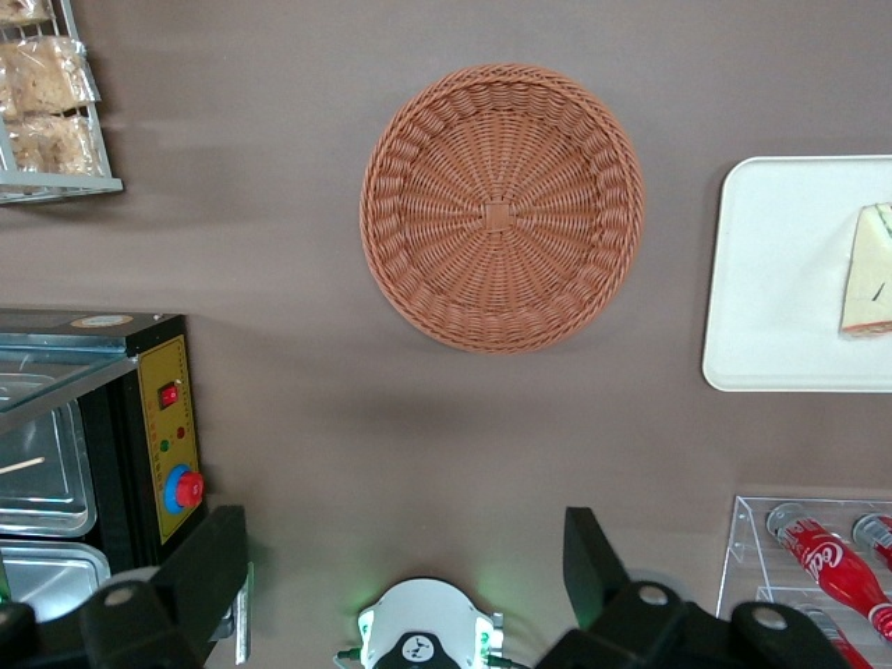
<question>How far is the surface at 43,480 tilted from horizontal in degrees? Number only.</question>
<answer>2</answer>
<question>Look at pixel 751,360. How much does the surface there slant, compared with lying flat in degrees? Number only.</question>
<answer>0</answer>
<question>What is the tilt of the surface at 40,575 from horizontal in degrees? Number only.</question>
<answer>1</answer>
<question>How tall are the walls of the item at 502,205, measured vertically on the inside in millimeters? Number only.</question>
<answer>46</answer>
